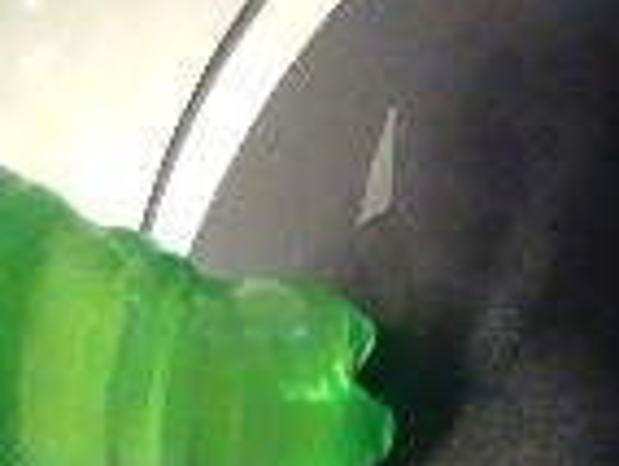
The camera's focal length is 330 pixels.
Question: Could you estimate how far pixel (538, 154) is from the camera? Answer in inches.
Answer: 2.9 in.

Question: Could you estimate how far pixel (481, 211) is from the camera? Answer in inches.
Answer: 3.3 in.

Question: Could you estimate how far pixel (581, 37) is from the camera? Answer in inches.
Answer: 2.8 in.

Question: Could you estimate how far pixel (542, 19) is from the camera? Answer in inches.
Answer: 3.6 in.

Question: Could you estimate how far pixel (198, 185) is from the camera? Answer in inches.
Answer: 35.1 in.

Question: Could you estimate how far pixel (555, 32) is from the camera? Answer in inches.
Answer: 3.3 in.

